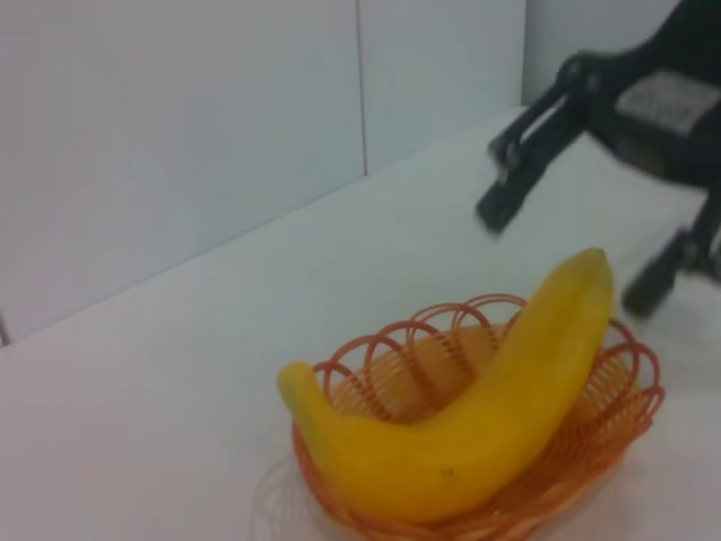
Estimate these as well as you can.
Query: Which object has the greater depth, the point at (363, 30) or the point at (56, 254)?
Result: the point at (363, 30)
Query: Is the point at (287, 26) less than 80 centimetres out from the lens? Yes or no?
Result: yes
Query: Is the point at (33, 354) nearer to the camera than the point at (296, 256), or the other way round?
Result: the point at (33, 354)
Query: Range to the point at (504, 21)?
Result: about 79.2 centimetres
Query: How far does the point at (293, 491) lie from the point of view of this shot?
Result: about 31.7 centimetres
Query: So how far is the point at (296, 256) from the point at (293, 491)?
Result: about 24.3 centimetres
